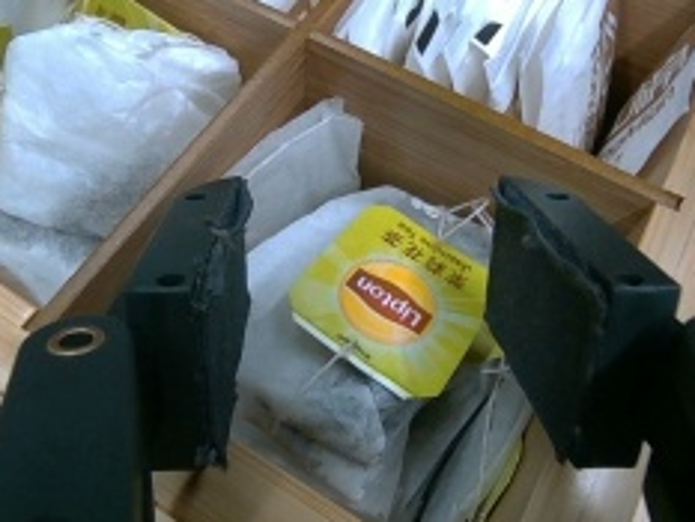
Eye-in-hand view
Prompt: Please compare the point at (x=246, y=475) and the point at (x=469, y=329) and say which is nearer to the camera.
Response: The point at (x=246, y=475).

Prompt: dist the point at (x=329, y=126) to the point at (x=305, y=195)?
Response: 0.014 m.

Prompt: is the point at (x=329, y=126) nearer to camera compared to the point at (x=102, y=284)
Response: Nope.

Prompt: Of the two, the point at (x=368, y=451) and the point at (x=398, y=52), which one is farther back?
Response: The point at (x=398, y=52).

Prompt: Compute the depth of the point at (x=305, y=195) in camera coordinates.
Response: 0.126 m.

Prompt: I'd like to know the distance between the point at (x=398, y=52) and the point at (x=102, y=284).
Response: 0.067 m.

